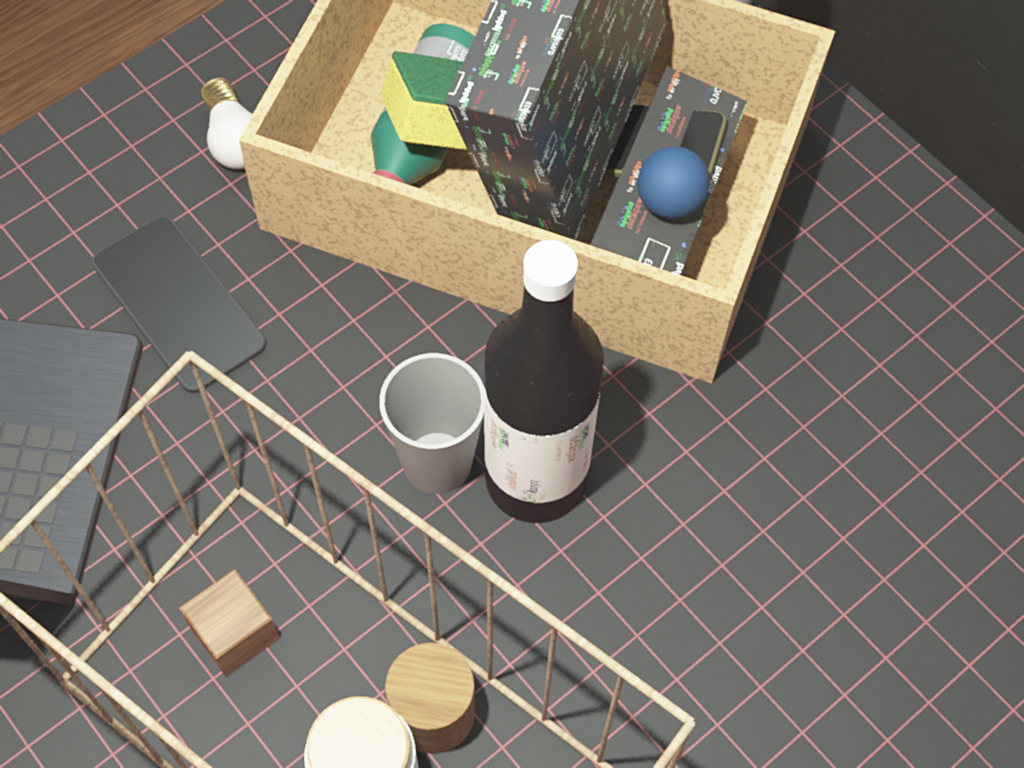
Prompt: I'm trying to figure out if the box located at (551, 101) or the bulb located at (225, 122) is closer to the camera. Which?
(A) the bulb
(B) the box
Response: B

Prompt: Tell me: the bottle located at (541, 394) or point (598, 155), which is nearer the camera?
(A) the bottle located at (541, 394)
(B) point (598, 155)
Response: A

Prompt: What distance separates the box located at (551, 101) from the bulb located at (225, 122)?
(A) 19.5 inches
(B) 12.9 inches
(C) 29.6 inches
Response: B

